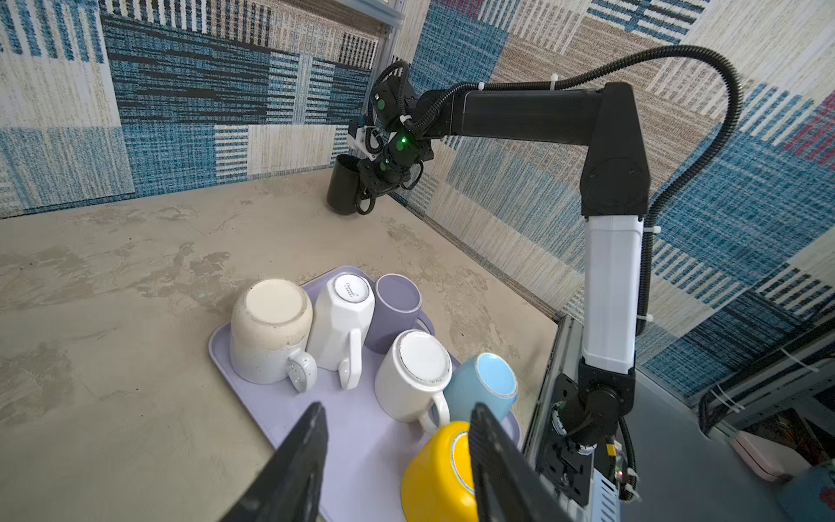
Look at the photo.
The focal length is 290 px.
[request] Does dragging the cream mug seen at (274, 309) rightward take it away from the middle of the image?
1. no
2. yes
[reply] 1
[request] If the robot grabbed at the view's centre and missed the cream mug seen at (274, 309), on which side of the cream mug seen at (274, 309) did that attempt land, left or right?
1. left
2. right
[reply] 2
